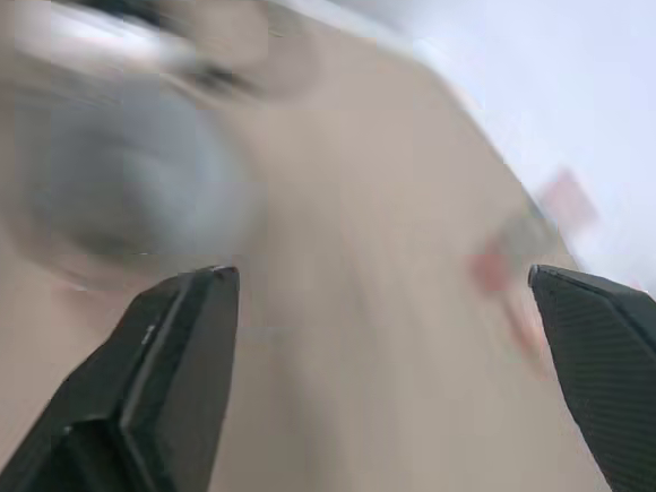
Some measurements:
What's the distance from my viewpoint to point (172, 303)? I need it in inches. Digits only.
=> 3
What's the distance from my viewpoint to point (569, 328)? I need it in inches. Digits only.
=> 3
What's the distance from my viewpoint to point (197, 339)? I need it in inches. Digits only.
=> 3
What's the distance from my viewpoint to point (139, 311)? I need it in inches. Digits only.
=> 3
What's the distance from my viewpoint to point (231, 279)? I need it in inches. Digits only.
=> 4
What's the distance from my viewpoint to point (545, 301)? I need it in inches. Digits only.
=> 4
